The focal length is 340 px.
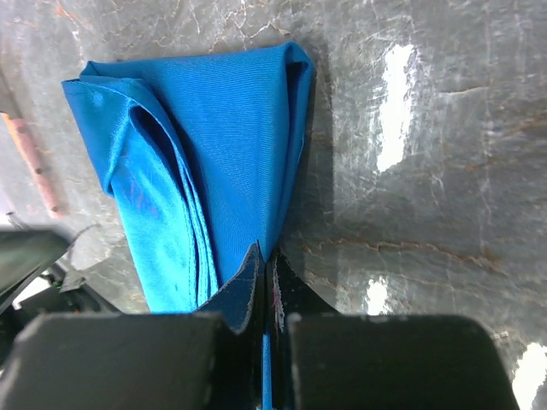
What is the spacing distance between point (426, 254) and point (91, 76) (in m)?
0.17

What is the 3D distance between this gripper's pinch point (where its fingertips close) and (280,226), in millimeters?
20

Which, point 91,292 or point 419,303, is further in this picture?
point 91,292

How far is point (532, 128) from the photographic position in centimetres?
8.0

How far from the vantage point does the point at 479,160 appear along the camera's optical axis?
90mm

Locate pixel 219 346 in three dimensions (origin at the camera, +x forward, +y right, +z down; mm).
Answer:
(37, -6, 16)

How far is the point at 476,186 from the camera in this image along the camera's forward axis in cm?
9.3

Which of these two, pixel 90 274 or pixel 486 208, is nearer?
pixel 486 208

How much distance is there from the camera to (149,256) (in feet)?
0.73

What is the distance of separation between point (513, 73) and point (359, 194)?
0.06 meters

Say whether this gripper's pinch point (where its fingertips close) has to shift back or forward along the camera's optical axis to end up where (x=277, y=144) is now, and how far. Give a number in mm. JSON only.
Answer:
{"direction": "back", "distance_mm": 29}

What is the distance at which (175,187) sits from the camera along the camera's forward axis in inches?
6.83

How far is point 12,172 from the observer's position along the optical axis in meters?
0.49

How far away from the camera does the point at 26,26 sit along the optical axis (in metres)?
0.25

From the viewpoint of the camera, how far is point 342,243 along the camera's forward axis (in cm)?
13.2

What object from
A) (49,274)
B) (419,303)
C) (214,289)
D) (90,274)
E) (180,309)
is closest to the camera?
(419,303)

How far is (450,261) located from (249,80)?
0.300ft

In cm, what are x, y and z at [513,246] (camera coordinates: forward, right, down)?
(9.2, 6.7, 1.1)

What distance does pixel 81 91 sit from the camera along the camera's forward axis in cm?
17.4

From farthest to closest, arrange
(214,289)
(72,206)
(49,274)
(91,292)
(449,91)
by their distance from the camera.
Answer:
1. (49,274)
2. (91,292)
3. (72,206)
4. (214,289)
5. (449,91)

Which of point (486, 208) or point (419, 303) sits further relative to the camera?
point (419, 303)

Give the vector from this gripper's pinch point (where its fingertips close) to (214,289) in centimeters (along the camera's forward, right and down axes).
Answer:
(4.0, -3.0, 2.6)

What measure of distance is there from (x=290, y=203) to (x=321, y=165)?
1.00 inches

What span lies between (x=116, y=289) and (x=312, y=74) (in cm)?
33.9

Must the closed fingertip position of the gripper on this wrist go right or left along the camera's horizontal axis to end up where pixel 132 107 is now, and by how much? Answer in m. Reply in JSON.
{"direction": "left", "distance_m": 0.063}

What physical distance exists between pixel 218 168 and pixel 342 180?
59 mm

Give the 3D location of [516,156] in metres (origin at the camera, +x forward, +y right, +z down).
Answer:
(0.084, 0.062, -0.012)
